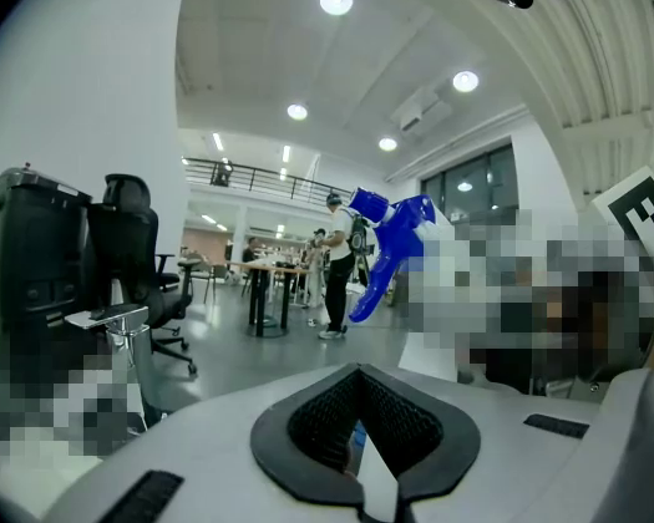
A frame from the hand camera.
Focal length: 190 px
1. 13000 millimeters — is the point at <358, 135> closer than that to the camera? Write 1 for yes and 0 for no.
1
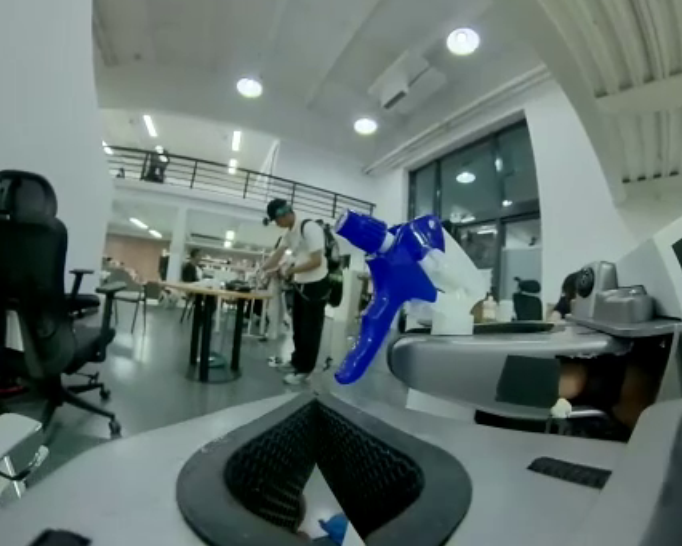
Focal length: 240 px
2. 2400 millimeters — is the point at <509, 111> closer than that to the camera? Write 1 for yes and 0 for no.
0
